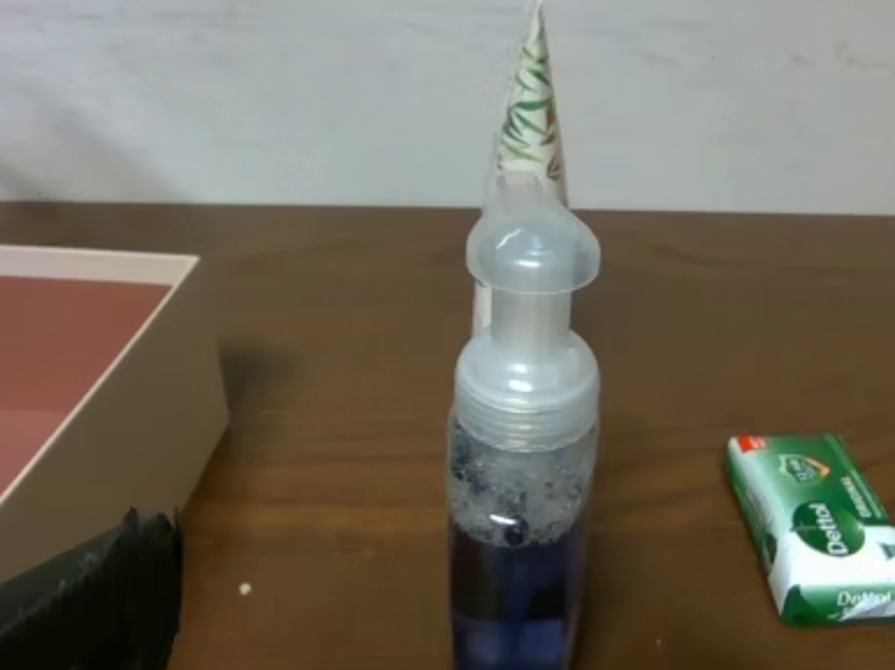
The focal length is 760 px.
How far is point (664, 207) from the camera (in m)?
0.64
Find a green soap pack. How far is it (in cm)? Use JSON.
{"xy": [842, 566], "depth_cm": 28.1}
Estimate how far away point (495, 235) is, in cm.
17.2
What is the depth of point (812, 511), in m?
0.30
